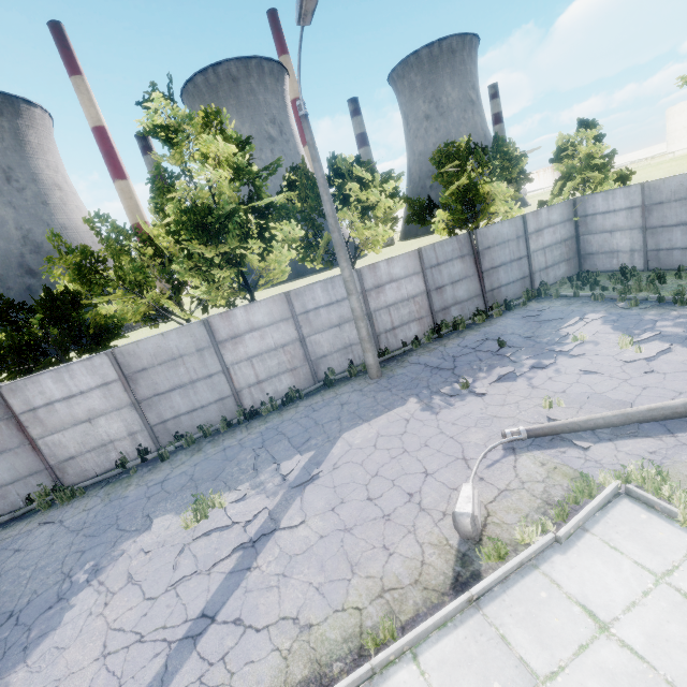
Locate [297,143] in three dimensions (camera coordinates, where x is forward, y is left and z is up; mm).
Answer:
(78688, 10451, 45860)

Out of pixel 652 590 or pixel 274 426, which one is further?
pixel 274 426

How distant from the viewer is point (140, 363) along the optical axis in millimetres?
10883

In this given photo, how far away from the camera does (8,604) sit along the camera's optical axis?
6.81m

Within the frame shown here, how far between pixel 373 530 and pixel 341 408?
498cm

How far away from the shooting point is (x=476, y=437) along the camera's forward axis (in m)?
7.66

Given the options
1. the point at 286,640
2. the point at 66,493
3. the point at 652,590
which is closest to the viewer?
the point at 652,590

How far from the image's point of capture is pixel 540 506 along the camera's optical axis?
18.3 ft

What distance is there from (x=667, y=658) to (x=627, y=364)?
22.9ft

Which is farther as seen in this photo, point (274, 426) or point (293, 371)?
point (293, 371)

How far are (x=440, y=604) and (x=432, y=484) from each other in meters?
2.27

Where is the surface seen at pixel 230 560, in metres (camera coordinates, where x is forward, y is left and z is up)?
(6.30, 2.08, -3.98)

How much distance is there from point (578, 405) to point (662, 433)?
1566 mm

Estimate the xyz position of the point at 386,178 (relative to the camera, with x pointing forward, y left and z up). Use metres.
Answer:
(18.53, -2.35, 8.89)

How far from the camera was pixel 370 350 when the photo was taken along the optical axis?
11.9 meters

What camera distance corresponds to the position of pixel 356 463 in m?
7.98

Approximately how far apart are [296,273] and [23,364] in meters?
61.3

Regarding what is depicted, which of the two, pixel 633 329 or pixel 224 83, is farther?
pixel 224 83

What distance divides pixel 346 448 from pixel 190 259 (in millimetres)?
8116

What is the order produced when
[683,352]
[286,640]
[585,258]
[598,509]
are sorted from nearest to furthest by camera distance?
[286,640]
[598,509]
[683,352]
[585,258]

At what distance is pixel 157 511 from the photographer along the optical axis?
821 centimetres

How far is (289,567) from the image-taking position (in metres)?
5.81

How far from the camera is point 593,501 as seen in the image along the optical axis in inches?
206
